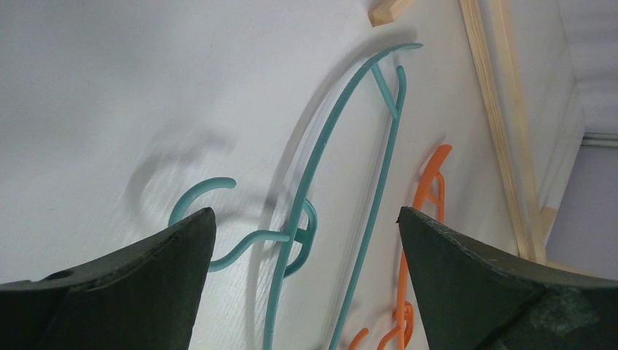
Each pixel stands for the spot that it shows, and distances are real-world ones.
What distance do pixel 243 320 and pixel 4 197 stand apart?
16.5 centimetres

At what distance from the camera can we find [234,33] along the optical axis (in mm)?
196

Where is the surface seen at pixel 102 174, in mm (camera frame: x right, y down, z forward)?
(-111, -1, 166)

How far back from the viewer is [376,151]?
0.981ft

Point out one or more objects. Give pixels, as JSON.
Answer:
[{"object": "curved teal hanger", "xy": [295, 234]}]

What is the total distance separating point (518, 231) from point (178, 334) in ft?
2.075

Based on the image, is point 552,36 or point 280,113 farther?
point 552,36

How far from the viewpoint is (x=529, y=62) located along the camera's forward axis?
0.492m

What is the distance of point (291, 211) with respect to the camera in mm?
234

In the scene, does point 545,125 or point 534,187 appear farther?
point 545,125

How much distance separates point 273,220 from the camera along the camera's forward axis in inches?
9.43

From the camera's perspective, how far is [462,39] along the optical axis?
0.359 meters

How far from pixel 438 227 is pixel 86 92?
0.574ft

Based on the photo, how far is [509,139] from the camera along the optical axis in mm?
437

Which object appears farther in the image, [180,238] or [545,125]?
[545,125]

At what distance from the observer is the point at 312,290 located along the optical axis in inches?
10.99

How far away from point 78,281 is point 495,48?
0.424 meters

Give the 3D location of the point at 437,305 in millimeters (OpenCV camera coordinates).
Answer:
(43, 44, 106)
